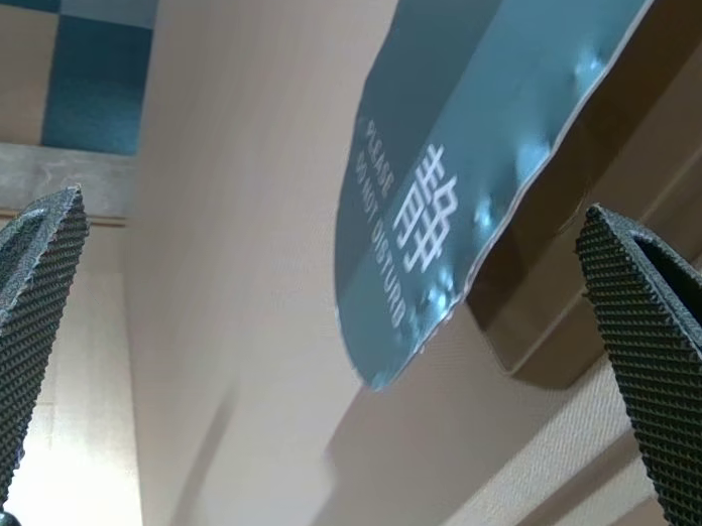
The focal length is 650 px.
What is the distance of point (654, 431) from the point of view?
0.327 feet

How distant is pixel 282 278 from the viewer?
0.417m

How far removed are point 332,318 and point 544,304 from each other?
0.583 feet

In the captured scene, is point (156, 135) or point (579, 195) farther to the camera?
point (156, 135)

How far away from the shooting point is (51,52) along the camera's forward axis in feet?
5.487

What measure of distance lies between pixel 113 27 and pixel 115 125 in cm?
49.2

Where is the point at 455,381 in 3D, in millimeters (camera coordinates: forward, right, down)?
(242, 37, 43)

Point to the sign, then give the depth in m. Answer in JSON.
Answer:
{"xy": [462, 158], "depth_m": 0.134}

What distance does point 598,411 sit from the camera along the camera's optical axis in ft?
0.592

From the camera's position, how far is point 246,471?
1.579 feet

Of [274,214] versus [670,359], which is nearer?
[670,359]

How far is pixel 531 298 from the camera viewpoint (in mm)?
181

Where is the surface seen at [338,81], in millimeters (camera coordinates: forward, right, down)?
(346, -7, -97)

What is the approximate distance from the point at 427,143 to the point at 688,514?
0.087m

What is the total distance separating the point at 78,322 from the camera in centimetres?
110.7

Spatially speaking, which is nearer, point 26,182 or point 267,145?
point 267,145

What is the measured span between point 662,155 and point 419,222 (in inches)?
2.04

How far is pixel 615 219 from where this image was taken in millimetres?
116
